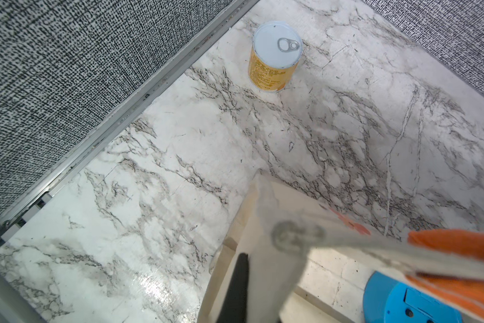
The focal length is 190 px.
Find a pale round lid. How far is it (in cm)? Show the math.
Pixel: (276, 41)
Opposite edges: (259, 26), (295, 63)
Apparent size = √((295 − 259)² + (63 − 26)²) = 52 px
True size ≈ 7.3 cm
Distance from the camera = focal length × true size ÷ apparent size = 190 × 7.3 ÷ 52 = 26.7 cm
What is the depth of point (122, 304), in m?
0.237
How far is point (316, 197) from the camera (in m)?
0.296
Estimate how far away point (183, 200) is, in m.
0.271
